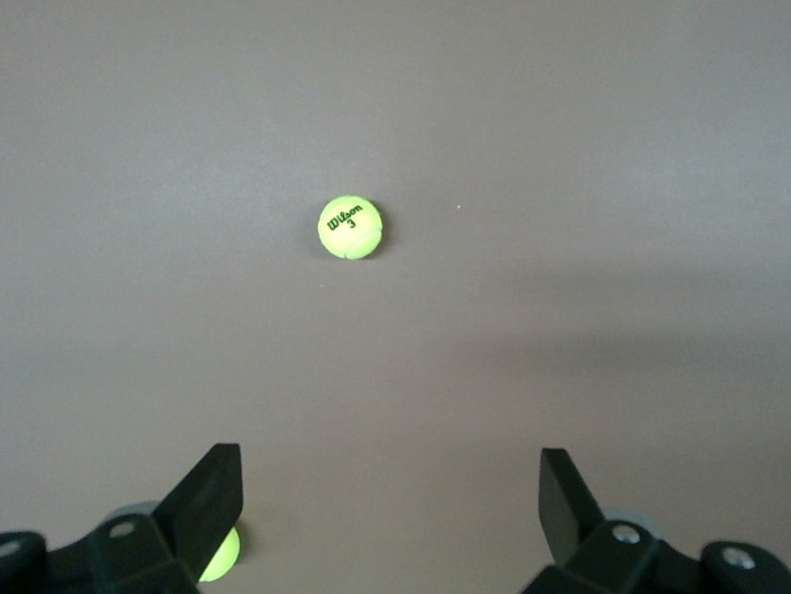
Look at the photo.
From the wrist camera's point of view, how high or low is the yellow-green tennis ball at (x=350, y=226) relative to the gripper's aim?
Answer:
Up by 91 mm
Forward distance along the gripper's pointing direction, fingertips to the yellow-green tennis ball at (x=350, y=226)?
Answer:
About 369 mm
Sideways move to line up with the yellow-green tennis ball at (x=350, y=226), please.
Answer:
Left by 65 mm
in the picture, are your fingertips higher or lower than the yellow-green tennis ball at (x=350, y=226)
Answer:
Lower
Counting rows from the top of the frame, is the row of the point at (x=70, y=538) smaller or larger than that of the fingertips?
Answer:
Larger
